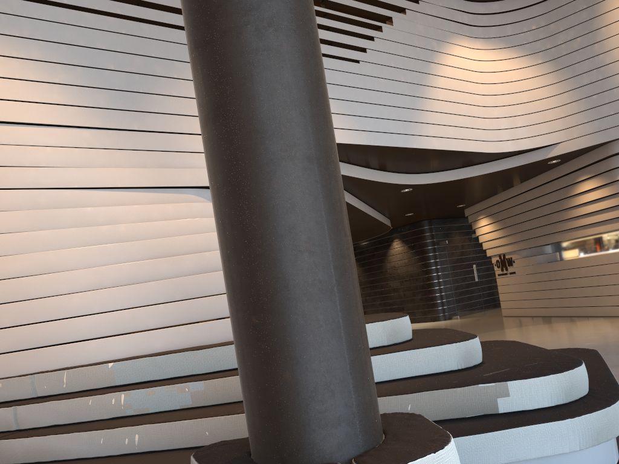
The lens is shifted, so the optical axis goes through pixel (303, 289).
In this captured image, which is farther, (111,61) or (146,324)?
(111,61)

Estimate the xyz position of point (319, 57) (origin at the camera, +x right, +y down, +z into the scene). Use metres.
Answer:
(0.04, -0.64, 1.46)

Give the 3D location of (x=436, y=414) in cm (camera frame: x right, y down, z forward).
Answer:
(69, 65, 278)

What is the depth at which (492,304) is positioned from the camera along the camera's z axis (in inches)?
513

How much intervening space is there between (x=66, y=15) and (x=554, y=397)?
4.79 m

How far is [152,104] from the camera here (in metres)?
4.95

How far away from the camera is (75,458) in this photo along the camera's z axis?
3233 millimetres

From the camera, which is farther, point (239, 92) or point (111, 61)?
point (111, 61)

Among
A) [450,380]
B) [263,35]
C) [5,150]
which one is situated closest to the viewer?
[263,35]

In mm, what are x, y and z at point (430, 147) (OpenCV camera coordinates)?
(1738, -1937, 7271)

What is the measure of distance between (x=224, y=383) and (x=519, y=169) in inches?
292

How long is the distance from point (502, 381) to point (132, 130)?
12.6 feet

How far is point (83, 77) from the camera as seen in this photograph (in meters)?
4.61

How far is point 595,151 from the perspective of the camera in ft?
27.0

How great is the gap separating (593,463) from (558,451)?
27cm

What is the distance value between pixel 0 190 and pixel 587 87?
25.7 feet

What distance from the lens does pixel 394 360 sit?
3174 mm

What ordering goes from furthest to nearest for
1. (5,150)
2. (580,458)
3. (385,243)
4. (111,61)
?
(385,243) > (111,61) > (5,150) > (580,458)

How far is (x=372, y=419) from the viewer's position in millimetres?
1409

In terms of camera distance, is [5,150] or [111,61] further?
[111,61]

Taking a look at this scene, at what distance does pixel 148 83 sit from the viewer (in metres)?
4.95

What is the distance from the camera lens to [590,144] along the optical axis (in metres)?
7.88

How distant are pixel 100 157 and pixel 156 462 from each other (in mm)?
2873
